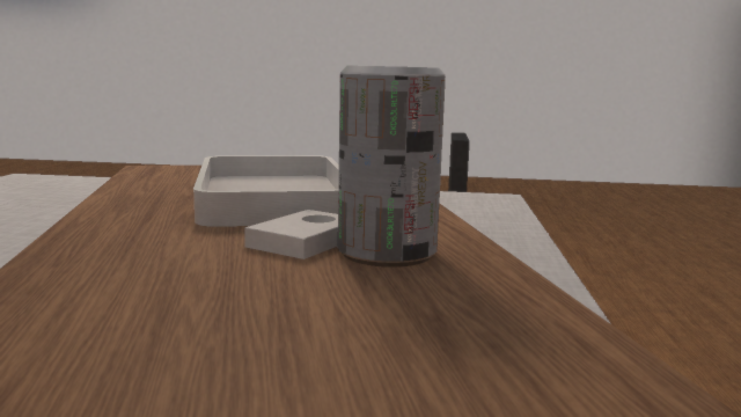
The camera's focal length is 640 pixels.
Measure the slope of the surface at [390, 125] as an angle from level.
around 90°
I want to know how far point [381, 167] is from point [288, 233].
around 8.2 centimetres
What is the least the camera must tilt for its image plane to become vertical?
around 12°
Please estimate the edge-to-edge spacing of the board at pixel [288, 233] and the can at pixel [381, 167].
around 0.5 centimetres
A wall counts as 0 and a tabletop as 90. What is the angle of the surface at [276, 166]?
around 0°
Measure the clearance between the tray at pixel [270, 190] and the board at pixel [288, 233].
around 0.7 centimetres
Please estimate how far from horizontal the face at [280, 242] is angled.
around 90°
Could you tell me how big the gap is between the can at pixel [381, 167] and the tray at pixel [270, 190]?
around 5.7 centimetres
